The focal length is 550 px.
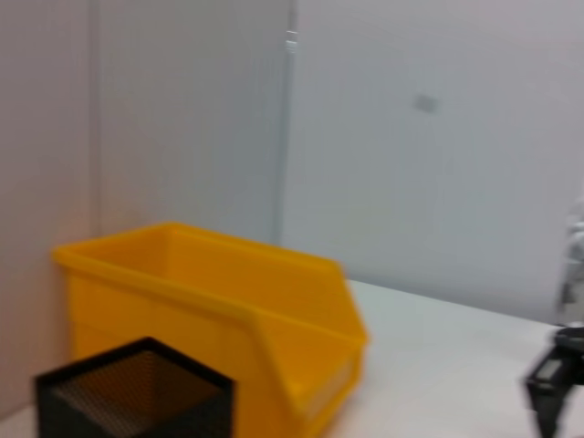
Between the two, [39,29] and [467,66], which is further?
[467,66]

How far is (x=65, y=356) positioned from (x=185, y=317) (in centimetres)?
14.1

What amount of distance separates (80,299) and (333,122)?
1.566 ft

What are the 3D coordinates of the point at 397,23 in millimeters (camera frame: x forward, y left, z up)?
(753, -150, 267)

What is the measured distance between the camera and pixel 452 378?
0.55 metres

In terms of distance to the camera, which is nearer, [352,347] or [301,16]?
[352,347]

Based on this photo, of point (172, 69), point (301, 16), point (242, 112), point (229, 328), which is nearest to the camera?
point (229, 328)

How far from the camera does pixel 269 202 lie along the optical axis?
2.685 feet

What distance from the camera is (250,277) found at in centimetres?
50.4

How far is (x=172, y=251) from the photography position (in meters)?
0.54

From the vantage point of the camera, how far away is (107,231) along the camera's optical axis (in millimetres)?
489

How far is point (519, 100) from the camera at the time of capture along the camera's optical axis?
726 mm

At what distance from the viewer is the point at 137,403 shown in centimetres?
31.9

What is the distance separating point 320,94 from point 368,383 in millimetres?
439

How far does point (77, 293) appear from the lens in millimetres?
439

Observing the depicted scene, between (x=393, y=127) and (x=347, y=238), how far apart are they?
0.577ft

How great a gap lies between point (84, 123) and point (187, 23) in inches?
6.84

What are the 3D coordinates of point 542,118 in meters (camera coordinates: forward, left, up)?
(0.722, -0.330, 0.133)

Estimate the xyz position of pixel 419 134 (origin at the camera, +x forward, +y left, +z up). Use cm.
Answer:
(76.9, -18.4, 12.0)

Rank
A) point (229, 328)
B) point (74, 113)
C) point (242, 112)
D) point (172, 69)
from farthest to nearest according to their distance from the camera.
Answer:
1. point (242, 112)
2. point (172, 69)
3. point (74, 113)
4. point (229, 328)

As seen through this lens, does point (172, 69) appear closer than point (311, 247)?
Yes

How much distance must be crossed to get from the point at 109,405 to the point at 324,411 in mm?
162

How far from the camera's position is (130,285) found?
1.322 feet
